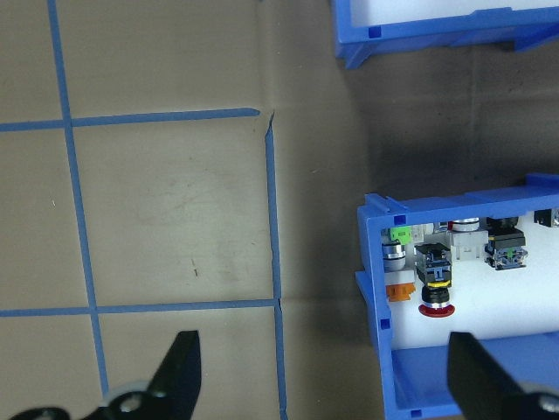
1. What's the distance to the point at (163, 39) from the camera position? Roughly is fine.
The point at (163, 39) sits about 46 cm away.
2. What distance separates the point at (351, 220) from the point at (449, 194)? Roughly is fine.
Just about 12 cm.
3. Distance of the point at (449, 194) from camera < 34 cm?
no
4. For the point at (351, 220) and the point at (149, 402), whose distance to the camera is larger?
The point at (351, 220) sits farther back.
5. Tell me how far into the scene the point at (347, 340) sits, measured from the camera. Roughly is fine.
52 cm from the camera.
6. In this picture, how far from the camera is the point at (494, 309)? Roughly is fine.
About 48 cm from the camera.
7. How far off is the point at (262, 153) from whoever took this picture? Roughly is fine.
It's about 48 cm away.
